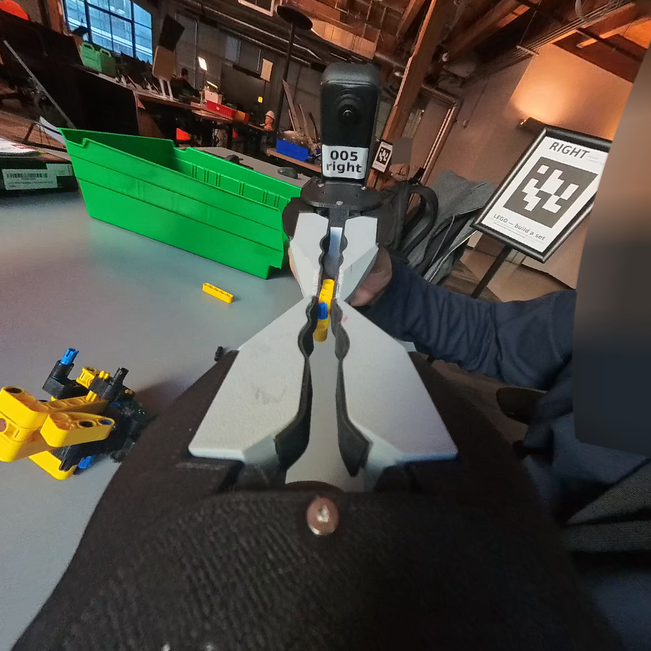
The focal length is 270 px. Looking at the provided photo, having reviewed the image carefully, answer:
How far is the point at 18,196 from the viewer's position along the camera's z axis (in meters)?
0.372

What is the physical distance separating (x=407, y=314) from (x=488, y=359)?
123mm

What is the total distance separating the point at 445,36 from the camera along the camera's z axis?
4184 mm

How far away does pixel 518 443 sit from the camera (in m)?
0.337

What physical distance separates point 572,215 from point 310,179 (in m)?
1.129

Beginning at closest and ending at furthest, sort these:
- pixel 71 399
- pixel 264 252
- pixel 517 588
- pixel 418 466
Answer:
pixel 517 588 → pixel 418 466 → pixel 71 399 → pixel 264 252

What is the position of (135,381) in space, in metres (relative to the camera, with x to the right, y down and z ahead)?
(-0.140, 0.041, 0.201)

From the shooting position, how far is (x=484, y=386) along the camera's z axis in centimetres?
176.4

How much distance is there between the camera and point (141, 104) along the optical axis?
259.2cm

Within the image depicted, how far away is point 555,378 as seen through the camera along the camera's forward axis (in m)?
0.322

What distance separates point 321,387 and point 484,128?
21.415 ft

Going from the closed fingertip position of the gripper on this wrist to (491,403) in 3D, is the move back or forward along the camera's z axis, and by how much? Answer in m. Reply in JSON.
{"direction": "forward", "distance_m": 1.486}

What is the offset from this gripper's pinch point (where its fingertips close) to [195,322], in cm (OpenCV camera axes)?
(-13.0, 1.2, 12.1)

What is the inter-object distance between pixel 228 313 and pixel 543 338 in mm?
365

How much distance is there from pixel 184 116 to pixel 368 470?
4430 mm

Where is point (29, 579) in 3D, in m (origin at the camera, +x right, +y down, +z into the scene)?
(-0.123, 0.106, 0.114)

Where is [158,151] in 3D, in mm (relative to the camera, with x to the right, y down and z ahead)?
(-284, -297, 466)

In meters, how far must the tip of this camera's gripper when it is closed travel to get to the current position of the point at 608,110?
6.795

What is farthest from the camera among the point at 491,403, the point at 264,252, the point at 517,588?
the point at 491,403

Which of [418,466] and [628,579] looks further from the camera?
[628,579]

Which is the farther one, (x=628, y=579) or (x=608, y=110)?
(x=608, y=110)

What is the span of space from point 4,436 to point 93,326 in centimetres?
13.3

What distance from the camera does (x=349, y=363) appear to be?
0.090 m

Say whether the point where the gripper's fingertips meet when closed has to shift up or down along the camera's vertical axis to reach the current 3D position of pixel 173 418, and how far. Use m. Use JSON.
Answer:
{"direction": "down", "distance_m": 0.039}

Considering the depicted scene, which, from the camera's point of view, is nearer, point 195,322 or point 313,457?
point 313,457

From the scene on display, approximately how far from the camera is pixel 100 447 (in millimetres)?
137

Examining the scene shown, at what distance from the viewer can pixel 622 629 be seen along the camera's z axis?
6.71 inches
